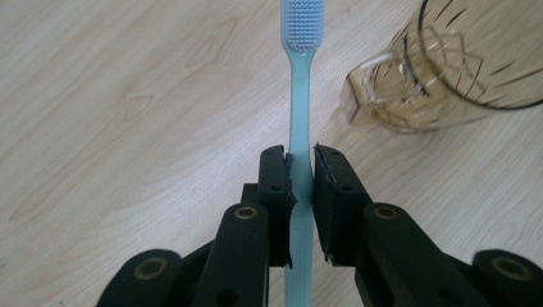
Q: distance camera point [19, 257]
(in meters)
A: 0.229 m.
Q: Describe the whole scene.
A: A black two-fingered gripper is closed around the handle of a light blue toothbrush, with the bristles pointing away from it. To the right is a transparent, amber-tinted cup or mug with a handle and a dark rim. Both are seen against a light wood-grain surface.
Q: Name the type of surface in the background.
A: Light wood-grain surface
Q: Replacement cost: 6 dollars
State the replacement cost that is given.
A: 6 dollars
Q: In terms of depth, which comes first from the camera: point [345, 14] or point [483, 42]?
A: Point [483, 42].
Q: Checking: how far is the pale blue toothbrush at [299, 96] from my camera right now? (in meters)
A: 0.096 m.
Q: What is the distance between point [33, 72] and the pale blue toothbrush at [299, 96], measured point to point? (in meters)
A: 0.271 m.
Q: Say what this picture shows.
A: A black gripper holds a light blue toothbrush near a clear amber-tinted cup on a pale wood-grain surface.
